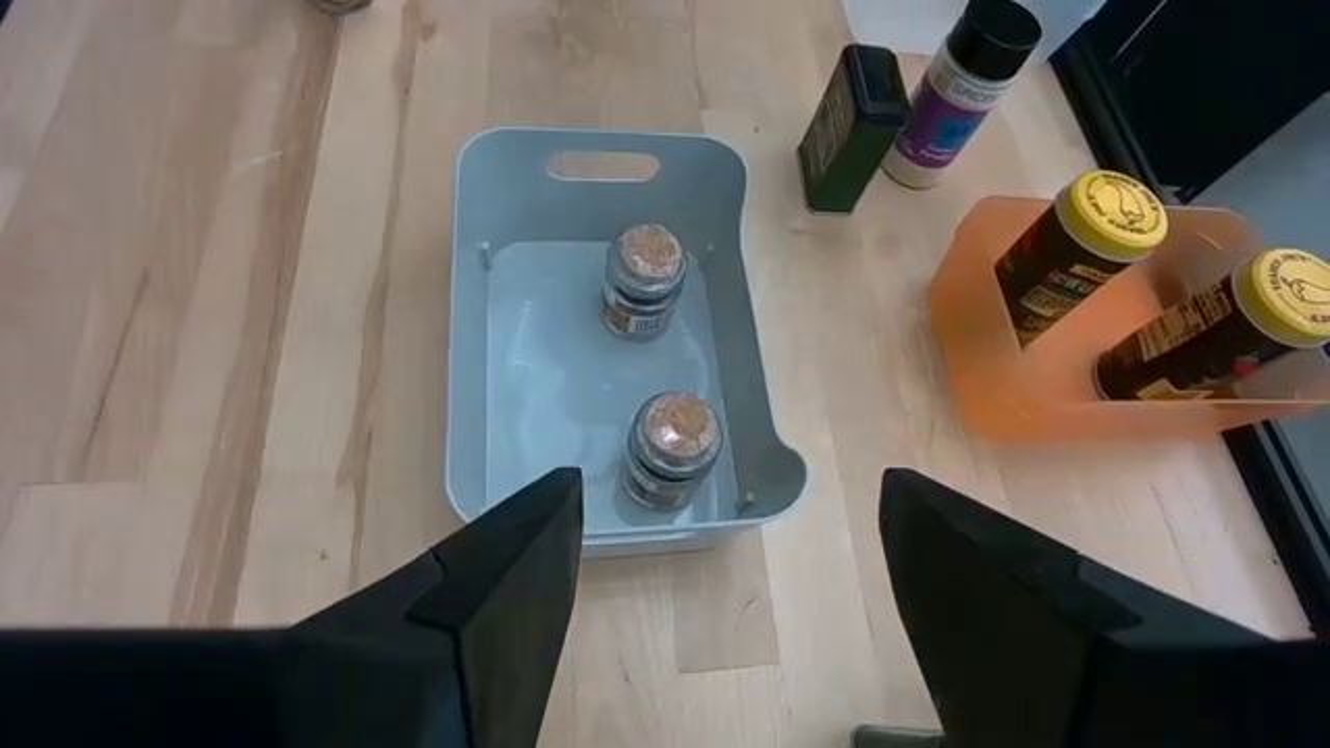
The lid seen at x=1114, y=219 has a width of 1.8 in.
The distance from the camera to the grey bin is 13.7 in.
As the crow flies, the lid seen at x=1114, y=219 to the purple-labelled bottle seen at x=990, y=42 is 4.9 in.
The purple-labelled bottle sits 14.2 in from the camera.
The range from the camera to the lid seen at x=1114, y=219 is 12.2 in.
